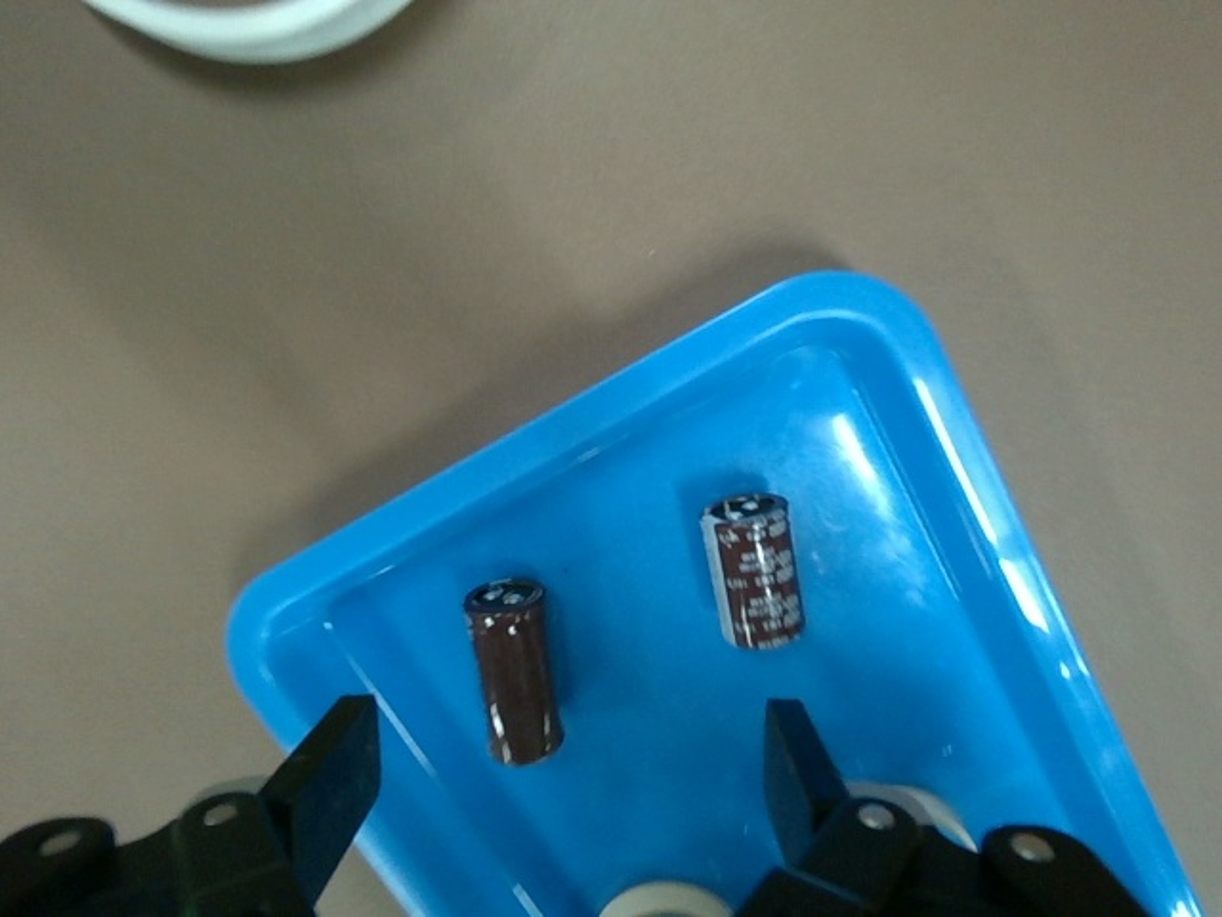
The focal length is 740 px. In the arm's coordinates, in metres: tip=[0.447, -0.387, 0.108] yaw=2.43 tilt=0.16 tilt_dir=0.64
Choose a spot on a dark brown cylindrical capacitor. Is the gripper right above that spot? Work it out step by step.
Dark brown cylindrical capacitor: at (506, 625)
Spot straight below the gripper: (599, 561)
Offset right in the picture ≈ -0.030 m
Offset up in the picture ≈ -0.013 m
Picture right, in the arm's axes = (cos(yaw), sin(yaw)) = (cos(2.43), sin(2.43)) = (-0.757, 0.653)
Picture up, in the arm's axes = (-sin(yaw), cos(yaw)) = (-0.653, -0.757)
Move = offset right × picture right + offset up × picture up = -0.030 × (-0.757, 0.653) + (-0.013) × (-0.653, -0.757) = (0.031, -0.010) m
Goal = tip + move = (0.447, -0.387) + (0.031, -0.010) = (0.478, -0.397) m
Distance to move = √(0.031² + (-0.010)²) = 0.033 m
Lined up (within 0.02 m)? 0.033 ≥ 0.02, so no
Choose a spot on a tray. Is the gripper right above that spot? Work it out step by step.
Tray: at (940, 673)
Spot straight below the gripper: (599, 561)
Offset right in the picture ≈ 0.128 m
Offset up in the picture ≈ -0.046 m
Picture right, in the arm's axes = (cos(yaw), sin(yaw)) = (cos(2.43), sin(2.43)) = (-0.757, 0.653)
Picture up, in the arm's axes = (-sin(yaw), cos(yaw)) = (-0.653, -0.757)
Move = offset right × picture right + offset up × picture up = 0.128 × (-0.757, 0.653) + (-0.046) × (-0.653, -0.757) = (-0.067, 0.118) m
Goal = tip + move = (0.447, -0.387) + (-0.067, 0.118) = (0.380, -0.269) m
Distance to move = √((-0.067)² + 0.118²) = 0.136 m
Lined up (within 0.02 m)? 0.136 ≥ 0.02, so no
